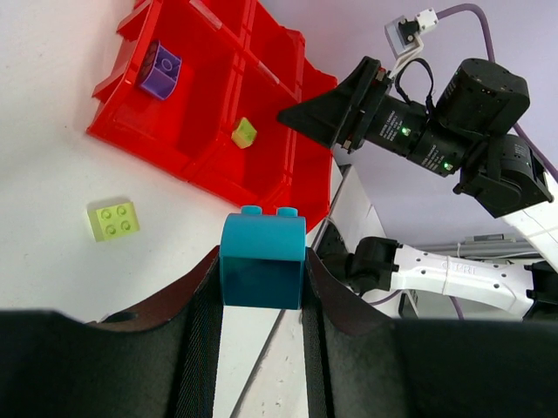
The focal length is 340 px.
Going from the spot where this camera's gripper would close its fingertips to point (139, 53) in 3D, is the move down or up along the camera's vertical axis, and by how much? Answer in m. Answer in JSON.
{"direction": "up", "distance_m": 0.164}

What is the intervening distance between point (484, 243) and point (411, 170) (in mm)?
264

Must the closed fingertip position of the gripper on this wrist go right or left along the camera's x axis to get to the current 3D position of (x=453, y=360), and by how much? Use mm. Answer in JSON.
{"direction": "right", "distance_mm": 23}

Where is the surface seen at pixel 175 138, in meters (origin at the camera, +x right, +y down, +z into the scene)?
(-0.127, -0.090, 0.423)

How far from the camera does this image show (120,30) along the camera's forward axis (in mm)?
376

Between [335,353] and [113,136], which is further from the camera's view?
[113,136]

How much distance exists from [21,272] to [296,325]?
1.321ft

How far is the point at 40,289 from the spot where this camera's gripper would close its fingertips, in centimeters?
25.2

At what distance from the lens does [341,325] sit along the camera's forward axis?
0.07m

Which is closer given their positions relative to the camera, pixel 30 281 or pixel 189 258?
pixel 30 281

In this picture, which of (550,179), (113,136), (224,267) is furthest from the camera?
(550,179)

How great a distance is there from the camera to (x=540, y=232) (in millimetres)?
391

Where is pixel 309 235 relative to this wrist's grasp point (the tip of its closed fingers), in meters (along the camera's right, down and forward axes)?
(0.064, 0.028, 0.487)

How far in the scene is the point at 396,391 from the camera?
0.146 ft

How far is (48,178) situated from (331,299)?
1.043ft

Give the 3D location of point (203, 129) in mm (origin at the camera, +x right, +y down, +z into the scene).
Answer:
(-87, -97, 402)

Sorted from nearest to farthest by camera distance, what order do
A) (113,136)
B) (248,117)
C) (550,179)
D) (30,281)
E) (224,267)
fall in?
1. (224,267)
2. (30,281)
3. (113,136)
4. (550,179)
5. (248,117)

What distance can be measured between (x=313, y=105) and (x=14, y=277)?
0.32 meters

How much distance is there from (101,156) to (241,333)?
0.29 meters

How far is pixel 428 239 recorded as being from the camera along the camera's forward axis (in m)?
0.89

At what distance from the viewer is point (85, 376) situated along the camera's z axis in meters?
0.04

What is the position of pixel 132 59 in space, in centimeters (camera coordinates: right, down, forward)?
(-13.2, -13.8, 30.6)

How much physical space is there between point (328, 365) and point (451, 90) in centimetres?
32.5

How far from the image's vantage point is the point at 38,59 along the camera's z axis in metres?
0.32

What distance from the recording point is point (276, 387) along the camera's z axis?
516 mm

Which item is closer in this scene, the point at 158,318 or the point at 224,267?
the point at 158,318

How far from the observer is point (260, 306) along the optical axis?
13.0 centimetres
